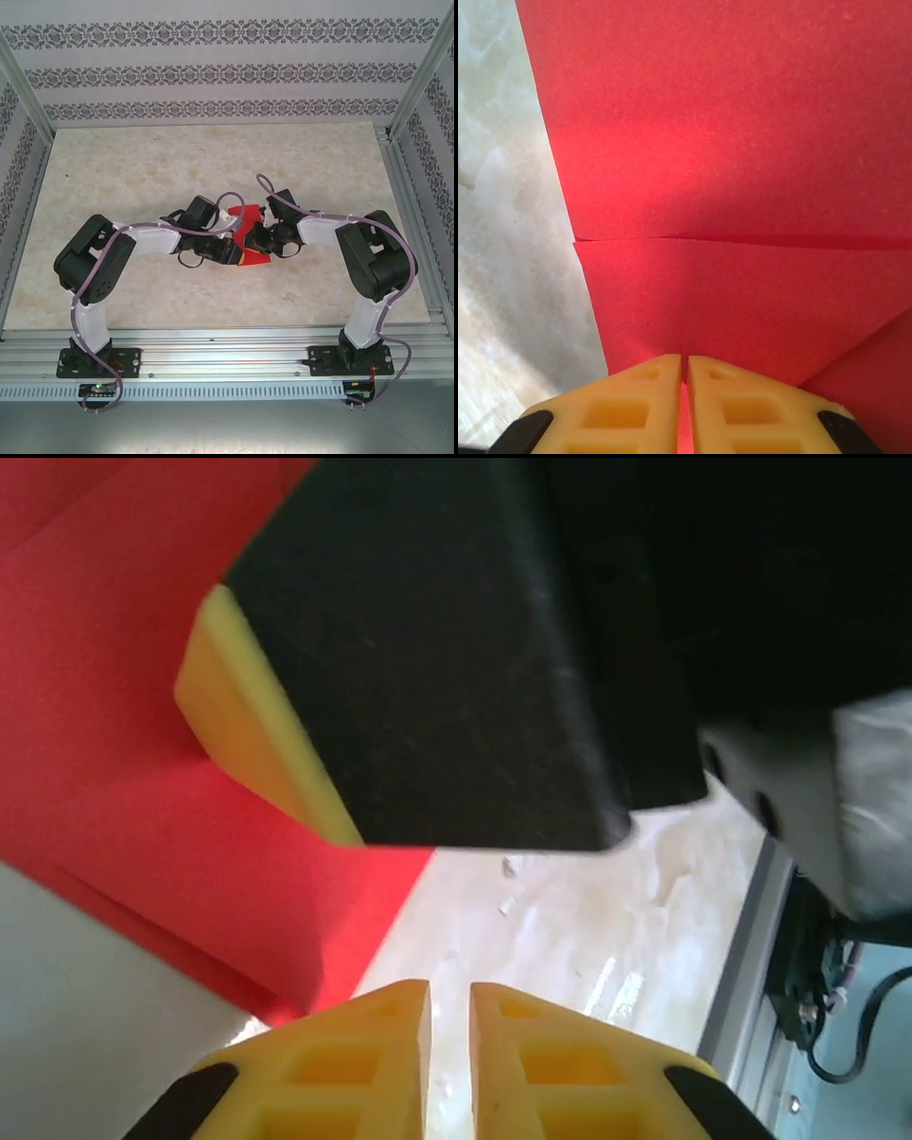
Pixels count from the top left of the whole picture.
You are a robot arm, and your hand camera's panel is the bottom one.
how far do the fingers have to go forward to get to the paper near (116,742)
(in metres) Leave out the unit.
0.014
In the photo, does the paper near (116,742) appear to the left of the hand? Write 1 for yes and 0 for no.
1
